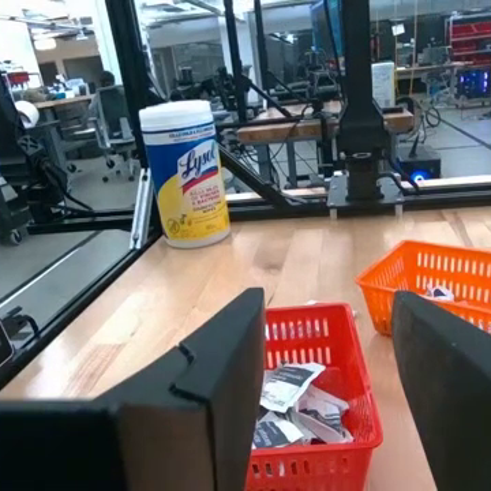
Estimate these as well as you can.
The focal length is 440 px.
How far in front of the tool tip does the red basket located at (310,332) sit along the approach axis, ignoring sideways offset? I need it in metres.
0.23 meters.

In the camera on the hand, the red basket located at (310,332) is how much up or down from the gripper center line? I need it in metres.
0.14 meters down.

